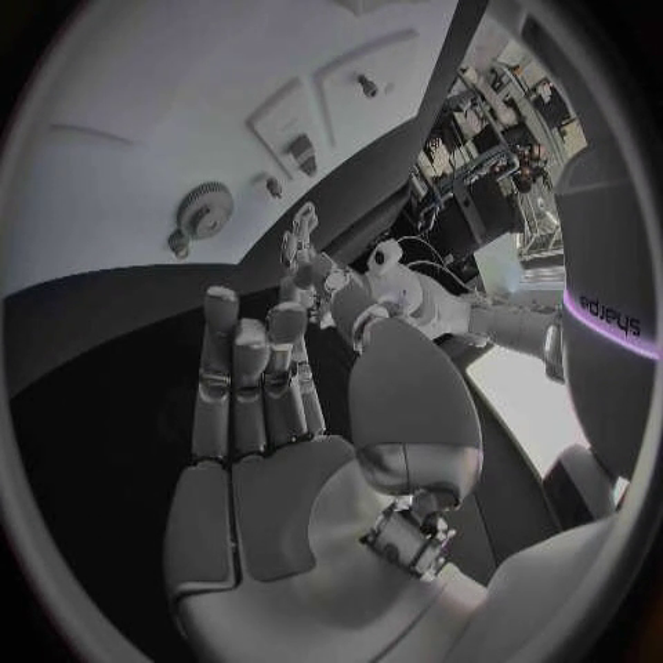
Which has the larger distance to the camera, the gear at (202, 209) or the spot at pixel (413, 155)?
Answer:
The spot at pixel (413, 155).
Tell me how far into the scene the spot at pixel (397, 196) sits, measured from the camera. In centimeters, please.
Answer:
81.7 cm.
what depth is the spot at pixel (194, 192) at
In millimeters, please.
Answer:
129 mm.
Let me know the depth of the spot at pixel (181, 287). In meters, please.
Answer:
0.247 m.
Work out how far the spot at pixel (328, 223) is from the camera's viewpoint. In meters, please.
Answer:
0.496 m.
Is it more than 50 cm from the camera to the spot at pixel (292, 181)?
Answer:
No.
